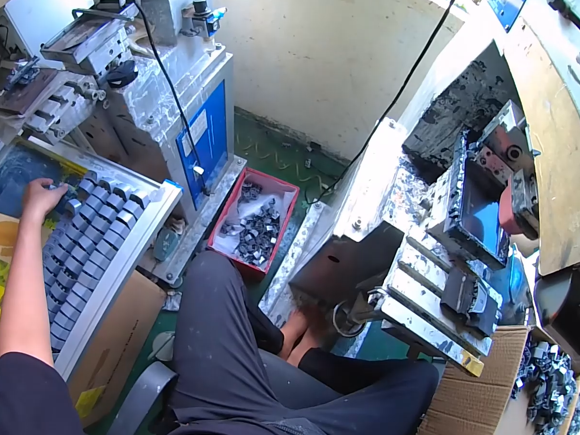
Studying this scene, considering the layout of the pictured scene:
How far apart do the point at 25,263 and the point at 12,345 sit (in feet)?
0.431

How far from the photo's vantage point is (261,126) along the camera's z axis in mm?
1438

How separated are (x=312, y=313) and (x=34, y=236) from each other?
0.871 meters

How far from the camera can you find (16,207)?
47.0 centimetres

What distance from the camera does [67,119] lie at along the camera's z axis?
0.404 meters

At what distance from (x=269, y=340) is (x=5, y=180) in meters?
0.864

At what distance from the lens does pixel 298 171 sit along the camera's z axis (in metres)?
1.369

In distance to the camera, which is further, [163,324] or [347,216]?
[163,324]

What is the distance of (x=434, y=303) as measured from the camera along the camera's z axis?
326 mm

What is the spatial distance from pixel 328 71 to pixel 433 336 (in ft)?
3.280

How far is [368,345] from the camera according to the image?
109.8 centimetres

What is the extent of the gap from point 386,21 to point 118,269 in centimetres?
99.1

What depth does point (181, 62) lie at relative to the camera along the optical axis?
1.975ft

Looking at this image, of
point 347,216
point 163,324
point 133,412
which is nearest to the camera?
point 133,412

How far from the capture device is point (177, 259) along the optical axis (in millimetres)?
1042

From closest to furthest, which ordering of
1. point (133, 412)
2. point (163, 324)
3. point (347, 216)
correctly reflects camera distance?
point (133, 412) → point (347, 216) → point (163, 324)

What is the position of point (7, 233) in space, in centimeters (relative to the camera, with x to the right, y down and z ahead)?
(-62.2, 2.1, 43.8)

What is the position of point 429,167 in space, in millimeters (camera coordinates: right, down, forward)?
(288, -104, 549)

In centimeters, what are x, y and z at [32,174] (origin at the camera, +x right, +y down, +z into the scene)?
(-59.4, -12.2, 50.1)

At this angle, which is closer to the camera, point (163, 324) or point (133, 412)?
point (133, 412)

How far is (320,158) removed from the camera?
1.421m

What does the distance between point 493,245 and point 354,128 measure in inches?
37.93
